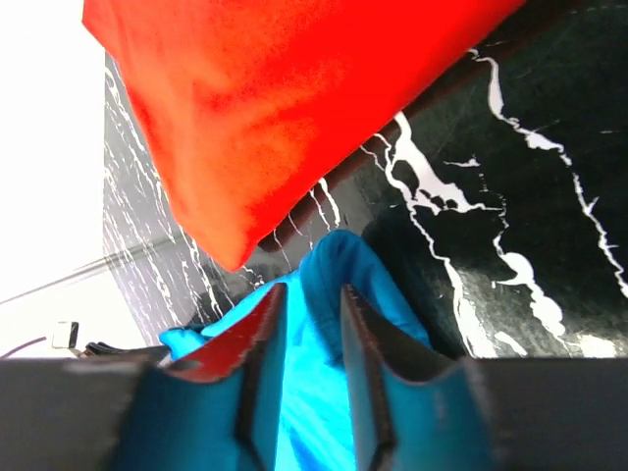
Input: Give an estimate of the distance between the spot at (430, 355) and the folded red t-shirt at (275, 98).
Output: 10 centimeters
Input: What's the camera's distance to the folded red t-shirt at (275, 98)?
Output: 14 centimeters
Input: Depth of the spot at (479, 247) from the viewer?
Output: 13 centimeters
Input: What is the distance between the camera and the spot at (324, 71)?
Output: 12 centimeters
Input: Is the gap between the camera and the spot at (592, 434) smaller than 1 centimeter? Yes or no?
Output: no
